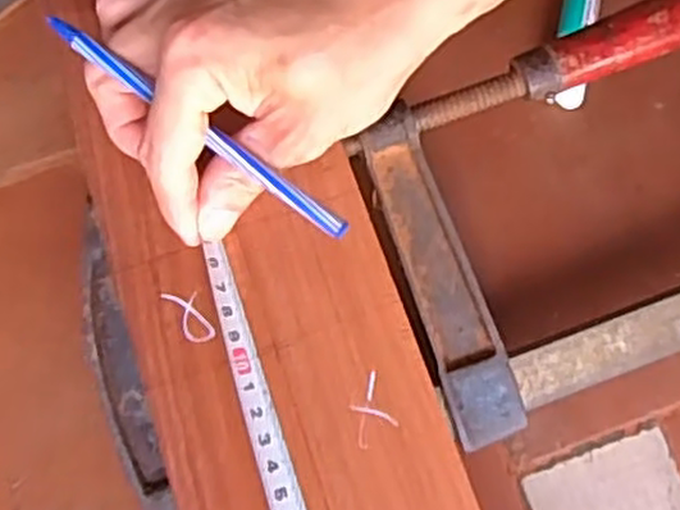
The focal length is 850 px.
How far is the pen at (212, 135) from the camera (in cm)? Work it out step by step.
Edge pixels: (47, 18), (345, 235)
Actual size across the line of sight ≈ 13.8 cm
Apparent size = √((345 - 47)² + (235 - 18)²) = 369 px
Distance from the camera = focal length · actual size / apparent size = 850 · 13.8 / 369 = 31.8 cm
